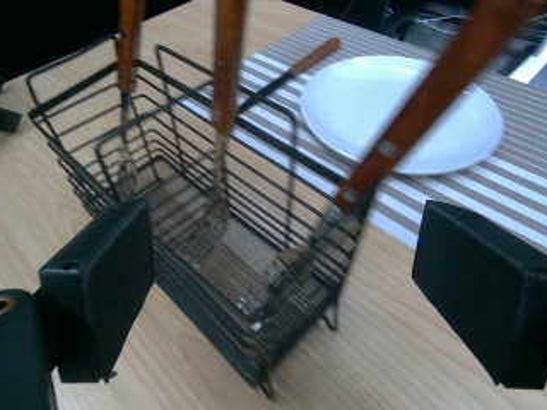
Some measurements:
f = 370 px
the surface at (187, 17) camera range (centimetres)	57.6
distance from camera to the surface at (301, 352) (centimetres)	25.4
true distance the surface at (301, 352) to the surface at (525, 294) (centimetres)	20.5
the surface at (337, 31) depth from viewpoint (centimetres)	54.6
